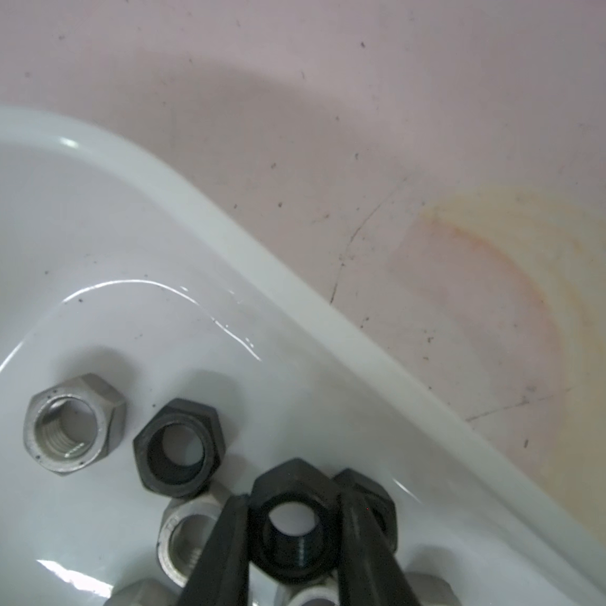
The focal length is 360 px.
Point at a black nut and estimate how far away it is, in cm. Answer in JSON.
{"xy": [176, 481], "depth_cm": 10.5}
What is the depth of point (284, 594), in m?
0.107
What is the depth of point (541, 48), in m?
0.135
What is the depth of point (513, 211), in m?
0.129
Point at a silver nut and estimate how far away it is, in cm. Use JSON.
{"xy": [74, 423], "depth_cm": 10.9}
